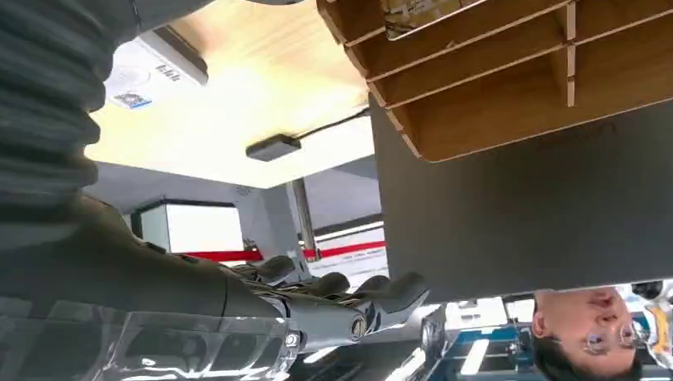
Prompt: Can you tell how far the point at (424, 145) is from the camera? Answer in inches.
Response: 10.3 in

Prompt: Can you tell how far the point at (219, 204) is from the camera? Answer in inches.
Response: 153.7 in

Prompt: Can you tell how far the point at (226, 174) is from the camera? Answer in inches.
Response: 26.1 in

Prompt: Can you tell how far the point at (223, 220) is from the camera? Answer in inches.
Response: 152.9 in

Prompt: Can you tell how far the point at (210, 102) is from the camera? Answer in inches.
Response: 15.8 in

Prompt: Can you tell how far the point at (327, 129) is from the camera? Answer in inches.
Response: 21.0 in

